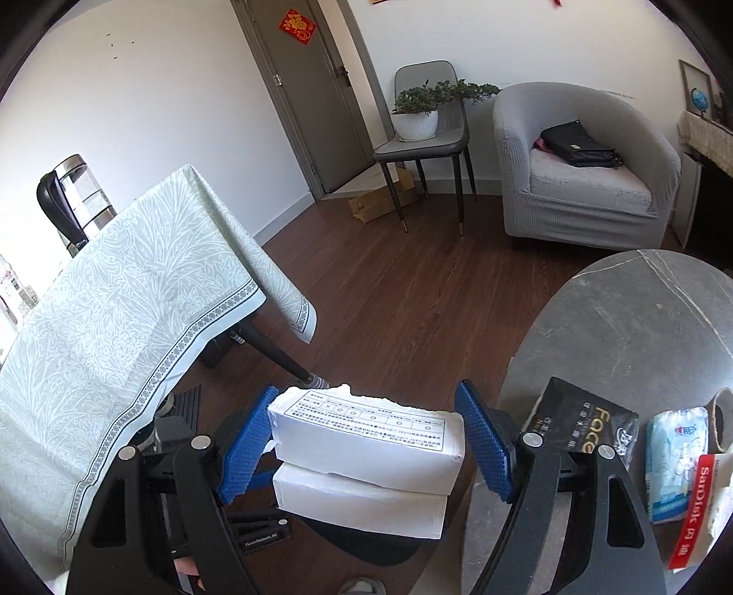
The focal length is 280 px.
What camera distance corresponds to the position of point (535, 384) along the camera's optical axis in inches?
6.44

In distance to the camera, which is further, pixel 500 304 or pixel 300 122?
pixel 300 122

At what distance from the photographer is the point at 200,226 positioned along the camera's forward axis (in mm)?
382

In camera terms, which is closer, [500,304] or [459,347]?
[459,347]

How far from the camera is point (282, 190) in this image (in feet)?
6.332

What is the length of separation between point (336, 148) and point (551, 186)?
196.3cm

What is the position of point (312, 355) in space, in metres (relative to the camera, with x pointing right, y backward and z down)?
(-0.188, -0.974, 0.167)

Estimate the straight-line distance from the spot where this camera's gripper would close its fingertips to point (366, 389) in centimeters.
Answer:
71.2

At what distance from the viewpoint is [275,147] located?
1759 mm

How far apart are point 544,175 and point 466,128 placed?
56.9cm

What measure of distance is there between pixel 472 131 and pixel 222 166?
1.517 meters

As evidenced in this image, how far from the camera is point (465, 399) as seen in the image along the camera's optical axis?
10.2 cm

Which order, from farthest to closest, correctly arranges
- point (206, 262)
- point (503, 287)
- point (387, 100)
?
point (387, 100), point (503, 287), point (206, 262)

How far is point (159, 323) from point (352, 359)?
2.064 ft

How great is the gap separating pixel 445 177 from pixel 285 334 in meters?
1.261

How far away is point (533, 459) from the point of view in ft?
0.203

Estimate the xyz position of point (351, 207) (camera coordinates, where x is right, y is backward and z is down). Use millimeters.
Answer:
(-93, -1702, -643)

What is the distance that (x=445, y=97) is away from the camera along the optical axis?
0.945 m

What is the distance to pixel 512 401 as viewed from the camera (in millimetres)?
162

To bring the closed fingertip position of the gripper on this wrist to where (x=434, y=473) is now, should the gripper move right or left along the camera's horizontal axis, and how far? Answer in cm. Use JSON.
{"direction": "right", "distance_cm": 2.3}

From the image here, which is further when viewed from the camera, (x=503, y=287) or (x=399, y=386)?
(x=503, y=287)

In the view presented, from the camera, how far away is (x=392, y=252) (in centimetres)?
128.7

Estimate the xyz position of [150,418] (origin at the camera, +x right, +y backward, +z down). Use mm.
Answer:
(-369, -350, 189)

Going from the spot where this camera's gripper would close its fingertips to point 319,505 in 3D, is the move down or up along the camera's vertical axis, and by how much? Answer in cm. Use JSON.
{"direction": "down", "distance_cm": 4.7}

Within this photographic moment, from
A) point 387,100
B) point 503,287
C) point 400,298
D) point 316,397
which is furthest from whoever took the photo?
point 387,100

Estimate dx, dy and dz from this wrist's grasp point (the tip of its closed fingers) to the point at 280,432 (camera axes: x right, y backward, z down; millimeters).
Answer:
(-35, 29, 13)

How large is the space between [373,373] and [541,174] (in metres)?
0.857
